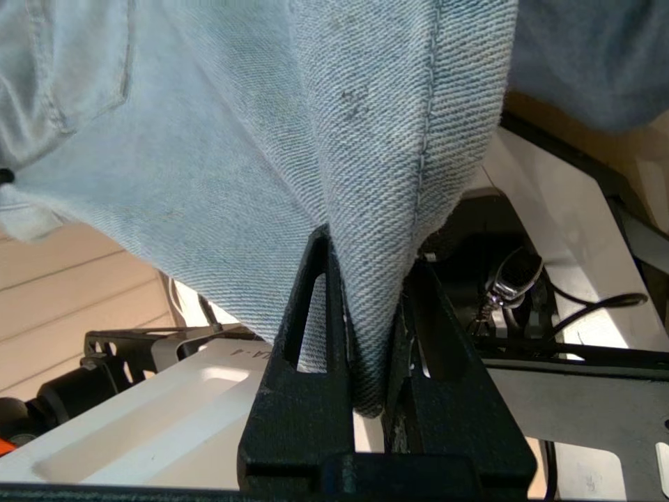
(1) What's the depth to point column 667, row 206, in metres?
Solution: 0.673 metres
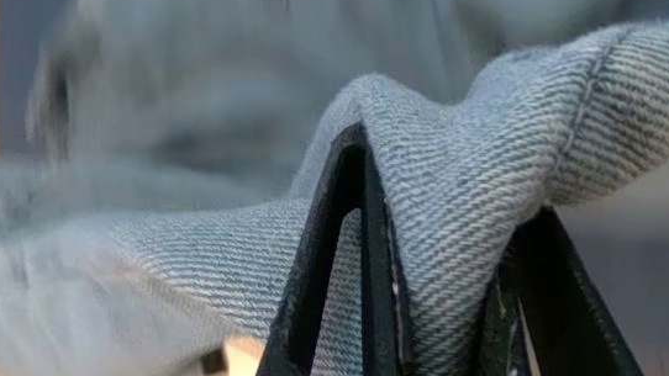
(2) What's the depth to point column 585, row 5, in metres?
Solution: 0.354 metres
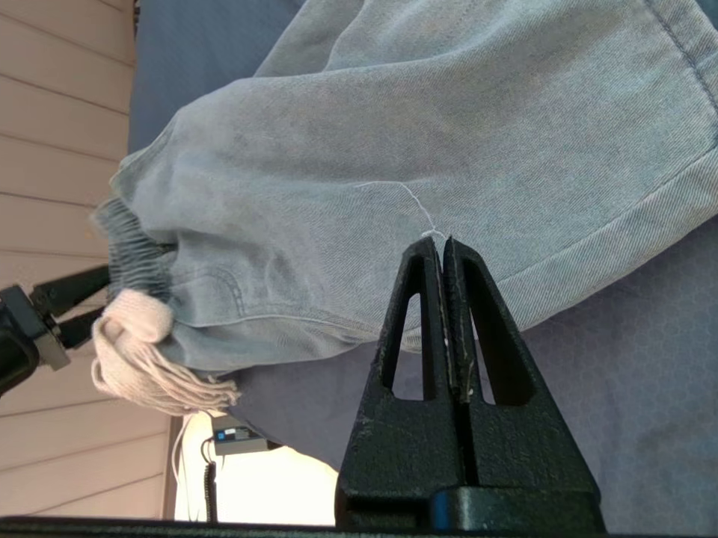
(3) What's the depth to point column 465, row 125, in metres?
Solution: 0.277 metres
